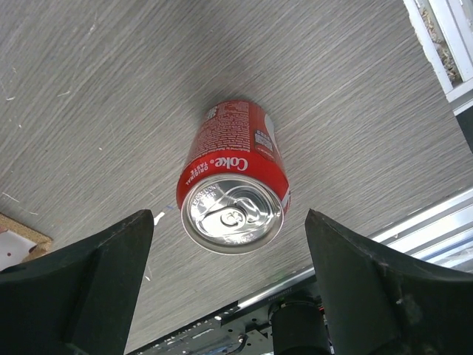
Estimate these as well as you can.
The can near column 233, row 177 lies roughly 20 millimeters from the fingertips.
